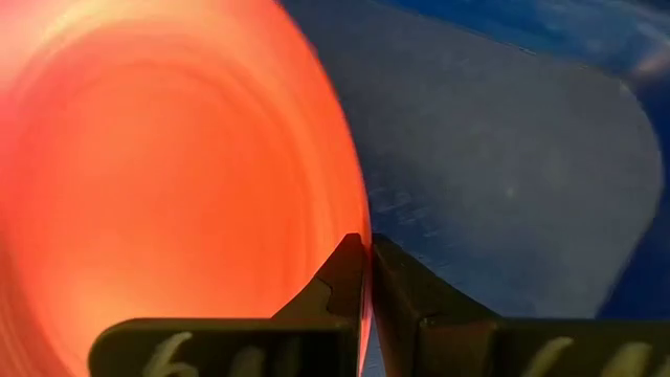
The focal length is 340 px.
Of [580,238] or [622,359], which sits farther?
[580,238]

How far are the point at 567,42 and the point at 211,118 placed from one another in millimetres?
153

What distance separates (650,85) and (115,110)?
23.1 cm

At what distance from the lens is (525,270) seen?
149 mm

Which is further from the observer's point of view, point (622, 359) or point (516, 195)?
point (516, 195)

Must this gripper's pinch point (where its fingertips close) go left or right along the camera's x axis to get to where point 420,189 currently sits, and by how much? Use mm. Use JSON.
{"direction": "right", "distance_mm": 29}

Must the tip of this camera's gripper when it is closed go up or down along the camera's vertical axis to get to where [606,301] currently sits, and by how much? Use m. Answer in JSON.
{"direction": "down", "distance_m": 0.027}

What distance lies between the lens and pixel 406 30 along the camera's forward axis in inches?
6.39

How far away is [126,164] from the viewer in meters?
0.155

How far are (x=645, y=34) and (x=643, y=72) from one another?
15mm

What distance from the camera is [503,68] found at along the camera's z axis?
0.501 ft

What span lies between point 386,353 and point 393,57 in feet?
0.436

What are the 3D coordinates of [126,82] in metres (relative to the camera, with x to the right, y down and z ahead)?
(-0.097, -0.050, 0.154)

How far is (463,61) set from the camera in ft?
0.514

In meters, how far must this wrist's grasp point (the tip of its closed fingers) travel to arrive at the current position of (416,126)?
0.077

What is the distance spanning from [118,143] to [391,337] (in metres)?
0.148

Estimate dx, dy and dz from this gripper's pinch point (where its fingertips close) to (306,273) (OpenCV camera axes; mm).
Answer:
(-23, 15, 30)

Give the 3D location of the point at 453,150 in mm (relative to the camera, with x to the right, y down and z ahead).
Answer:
(54, -19, 157)

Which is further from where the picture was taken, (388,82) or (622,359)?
(388,82)

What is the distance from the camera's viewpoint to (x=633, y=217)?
141 mm

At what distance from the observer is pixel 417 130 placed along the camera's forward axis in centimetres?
16.1

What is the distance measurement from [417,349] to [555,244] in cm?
11.8

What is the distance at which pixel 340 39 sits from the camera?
0.555ft

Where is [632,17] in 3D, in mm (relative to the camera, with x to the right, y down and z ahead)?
(114, -67, 129)

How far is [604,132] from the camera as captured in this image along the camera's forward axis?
0.144m
